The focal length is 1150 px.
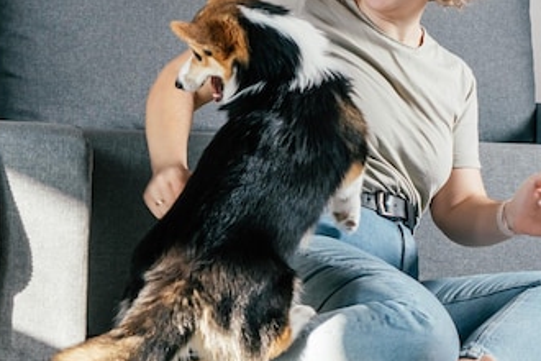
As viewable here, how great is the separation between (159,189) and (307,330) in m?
0.28

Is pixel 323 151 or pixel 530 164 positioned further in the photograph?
pixel 530 164

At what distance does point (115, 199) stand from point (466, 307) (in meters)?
0.69

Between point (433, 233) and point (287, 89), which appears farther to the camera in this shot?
point (433, 233)

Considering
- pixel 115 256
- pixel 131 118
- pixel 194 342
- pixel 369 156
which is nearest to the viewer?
pixel 194 342

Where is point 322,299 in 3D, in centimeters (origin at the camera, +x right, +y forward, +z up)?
(7, 165, -17)

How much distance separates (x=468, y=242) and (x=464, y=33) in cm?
136

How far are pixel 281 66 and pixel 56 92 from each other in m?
1.45

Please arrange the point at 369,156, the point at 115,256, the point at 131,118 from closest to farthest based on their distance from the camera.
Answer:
the point at 369,156, the point at 115,256, the point at 131,118

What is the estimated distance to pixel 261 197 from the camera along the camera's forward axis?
1481mm

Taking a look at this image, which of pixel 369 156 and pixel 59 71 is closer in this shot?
pixel 369 156

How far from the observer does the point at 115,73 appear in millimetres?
2852

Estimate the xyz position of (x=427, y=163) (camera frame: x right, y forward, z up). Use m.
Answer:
(0.24, 1.79, 0.03)

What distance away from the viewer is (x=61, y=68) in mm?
2856

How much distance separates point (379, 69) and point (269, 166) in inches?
14.9

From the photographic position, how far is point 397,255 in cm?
177

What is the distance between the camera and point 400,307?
5.12ft

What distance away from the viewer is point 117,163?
212 cm

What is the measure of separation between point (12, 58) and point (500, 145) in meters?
1.22

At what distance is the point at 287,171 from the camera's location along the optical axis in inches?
58.9

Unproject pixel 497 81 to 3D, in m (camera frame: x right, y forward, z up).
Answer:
(0.63, 3.16, 0.27)

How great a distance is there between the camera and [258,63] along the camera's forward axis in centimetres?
149

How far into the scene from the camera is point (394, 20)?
1.85 m
